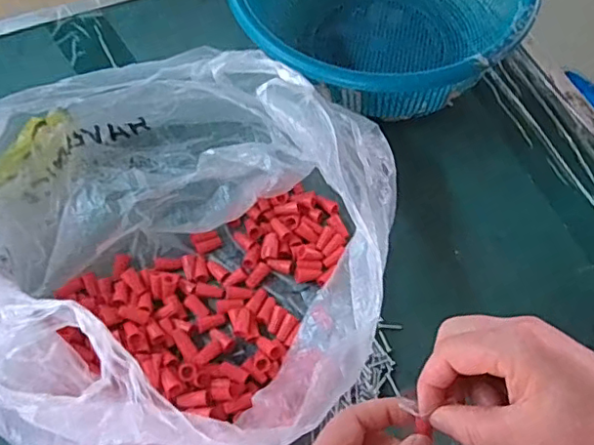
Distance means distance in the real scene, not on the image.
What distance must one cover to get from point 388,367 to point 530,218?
0.19m

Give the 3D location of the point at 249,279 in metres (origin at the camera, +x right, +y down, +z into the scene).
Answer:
(-0.039, 0.048, 0.495)

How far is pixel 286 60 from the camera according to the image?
50.2 centimetres

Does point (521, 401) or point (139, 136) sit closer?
point (521, 401)

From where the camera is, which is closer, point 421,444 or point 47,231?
point 421,444

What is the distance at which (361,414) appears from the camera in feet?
1.08

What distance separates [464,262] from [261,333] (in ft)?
0.61

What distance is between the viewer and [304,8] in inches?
24.59

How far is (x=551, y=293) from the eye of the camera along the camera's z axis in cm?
47.7

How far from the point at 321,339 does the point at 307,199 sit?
0.14 m

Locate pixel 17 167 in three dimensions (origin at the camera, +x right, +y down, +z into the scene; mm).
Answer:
(-223, -45, 490)

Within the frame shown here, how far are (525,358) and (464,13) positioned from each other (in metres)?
0.44

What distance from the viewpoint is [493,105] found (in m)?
0.57

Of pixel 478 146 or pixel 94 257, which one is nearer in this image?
pixel 94 257

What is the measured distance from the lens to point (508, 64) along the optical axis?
598 mm

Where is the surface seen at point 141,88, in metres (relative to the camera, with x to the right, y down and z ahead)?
(-0.131, -0.114, 0.501)

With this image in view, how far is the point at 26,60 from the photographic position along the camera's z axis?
63.6 centimetres

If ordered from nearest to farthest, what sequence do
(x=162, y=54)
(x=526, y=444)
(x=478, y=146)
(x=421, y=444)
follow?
(x=526, y=444), (x=421, y=444), (x=478, y=146), (x=162, y=54)

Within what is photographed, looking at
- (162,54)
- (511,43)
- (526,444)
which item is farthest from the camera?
(162,54)

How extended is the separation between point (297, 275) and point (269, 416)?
123 millimetres

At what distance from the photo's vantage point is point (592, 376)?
0.912 feet

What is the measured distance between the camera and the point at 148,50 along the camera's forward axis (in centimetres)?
63.4
